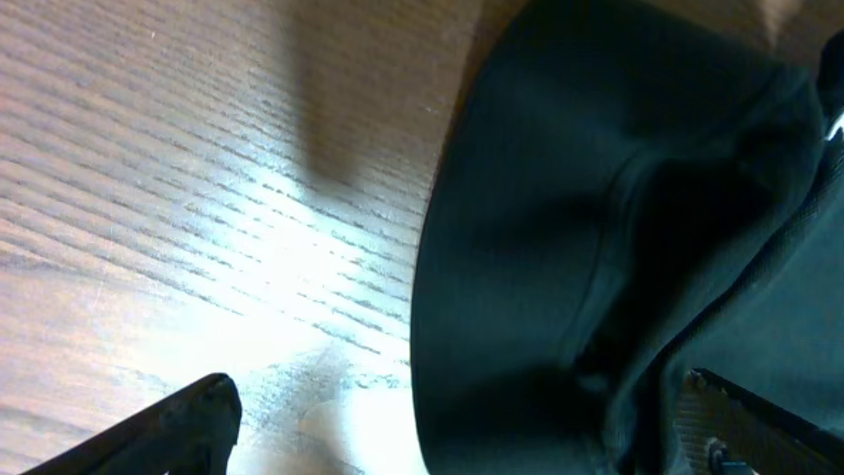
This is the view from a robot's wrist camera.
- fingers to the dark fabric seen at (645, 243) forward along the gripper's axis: 71 mm
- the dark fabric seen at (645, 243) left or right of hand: right
